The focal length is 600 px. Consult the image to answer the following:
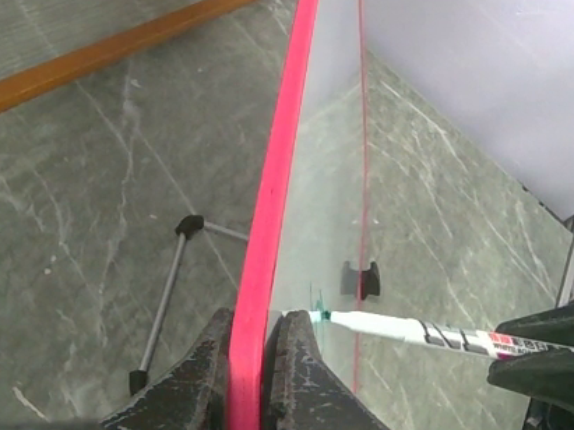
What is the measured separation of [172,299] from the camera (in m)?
0.41

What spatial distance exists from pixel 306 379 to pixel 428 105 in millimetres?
706

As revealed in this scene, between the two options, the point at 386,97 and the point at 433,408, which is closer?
the point at 433,408

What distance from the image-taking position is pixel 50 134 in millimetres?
443

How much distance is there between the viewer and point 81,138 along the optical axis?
1.490 feet

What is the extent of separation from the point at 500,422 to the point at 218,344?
1.507 ft

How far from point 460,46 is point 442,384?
46.6cm

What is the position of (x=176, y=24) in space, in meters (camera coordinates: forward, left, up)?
(0.564, 0.101, 0.175)

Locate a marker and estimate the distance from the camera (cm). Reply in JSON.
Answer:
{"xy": [409, 328], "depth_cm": 22.4}

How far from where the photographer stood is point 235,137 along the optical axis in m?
0.54

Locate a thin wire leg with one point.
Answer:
[164, 305]

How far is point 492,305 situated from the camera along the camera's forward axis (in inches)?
23.10

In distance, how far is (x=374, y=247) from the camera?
54.9 centimetres

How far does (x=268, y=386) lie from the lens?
0.320ft

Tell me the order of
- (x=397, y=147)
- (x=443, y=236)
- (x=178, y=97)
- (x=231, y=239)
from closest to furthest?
(x=231, y=239)
(x=178, y=97)
(x=443, y=236)
(x=397, y=147)

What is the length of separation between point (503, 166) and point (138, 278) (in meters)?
0.59

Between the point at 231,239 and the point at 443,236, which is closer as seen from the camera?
the point at 231,239

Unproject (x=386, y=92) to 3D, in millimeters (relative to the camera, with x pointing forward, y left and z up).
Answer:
(727, -118, 145)

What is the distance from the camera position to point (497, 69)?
0.77 m
